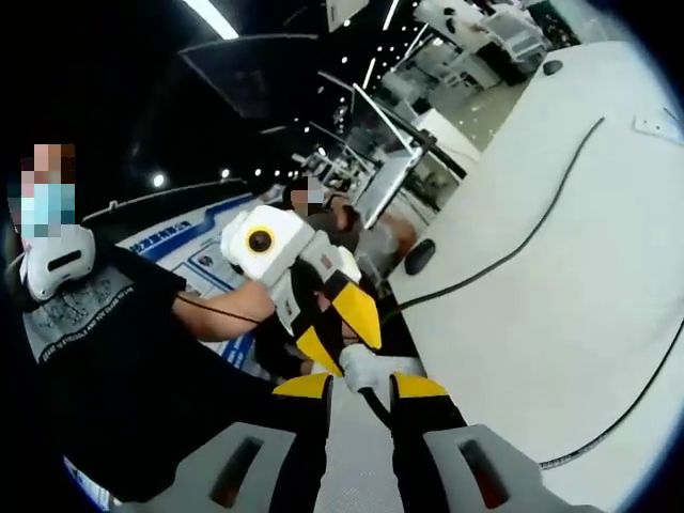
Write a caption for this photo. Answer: A wide-angle gripper view shows a yellow-tipped white device beside a white table, with people nearby.
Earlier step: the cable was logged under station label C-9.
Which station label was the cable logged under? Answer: The cable was logged under station label C-9.
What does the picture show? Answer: It shows a fisheye view past grey and black gripper jaws with yellow tips, facing a white and yellow device, a white surface with dark cables, and a person in a black T-shirt in a large indoor space.
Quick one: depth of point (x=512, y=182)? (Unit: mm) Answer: 359 mm.
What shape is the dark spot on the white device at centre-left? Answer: The dark spot on the white device is round.
